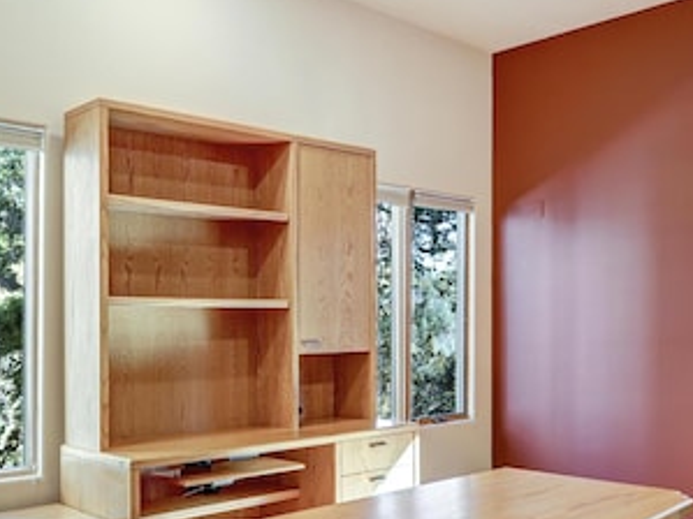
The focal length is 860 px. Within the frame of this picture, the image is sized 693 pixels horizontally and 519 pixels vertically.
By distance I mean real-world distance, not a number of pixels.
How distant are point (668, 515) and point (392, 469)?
1.96m

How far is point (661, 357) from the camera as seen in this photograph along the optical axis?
4580 mm

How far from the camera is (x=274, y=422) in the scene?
154 inches

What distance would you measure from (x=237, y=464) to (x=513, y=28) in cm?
307

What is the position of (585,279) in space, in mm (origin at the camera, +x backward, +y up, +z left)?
(-4991, -117, -1418)

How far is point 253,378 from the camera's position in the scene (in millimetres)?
4050

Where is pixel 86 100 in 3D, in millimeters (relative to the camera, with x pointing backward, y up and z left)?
(-3713, 647, 1064)

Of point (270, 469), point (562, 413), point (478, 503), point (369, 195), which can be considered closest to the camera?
point (478, 503)

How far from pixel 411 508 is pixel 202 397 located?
184 cm

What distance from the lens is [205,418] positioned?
3869 millimetres

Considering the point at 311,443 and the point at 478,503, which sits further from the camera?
the point at 311,443

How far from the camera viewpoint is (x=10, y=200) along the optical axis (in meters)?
3.54

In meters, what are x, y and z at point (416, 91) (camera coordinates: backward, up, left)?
(-5.11, 0.98, -0.42)

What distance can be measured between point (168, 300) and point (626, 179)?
8.98ft

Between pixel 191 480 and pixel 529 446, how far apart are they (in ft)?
8.41

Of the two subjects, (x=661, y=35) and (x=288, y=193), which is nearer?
(x=288, y=193)

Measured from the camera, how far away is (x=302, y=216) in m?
3.92

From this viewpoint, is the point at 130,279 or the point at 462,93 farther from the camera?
the point at 462,93

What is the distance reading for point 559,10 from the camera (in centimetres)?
483

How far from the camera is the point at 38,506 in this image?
11.2 ft

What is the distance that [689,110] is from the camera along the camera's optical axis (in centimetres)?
457

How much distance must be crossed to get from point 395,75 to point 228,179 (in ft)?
4.65

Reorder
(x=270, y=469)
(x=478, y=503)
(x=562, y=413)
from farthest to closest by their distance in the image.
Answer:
(x=562, y=413) → (x=270, y=469) → (x=478, y=503)
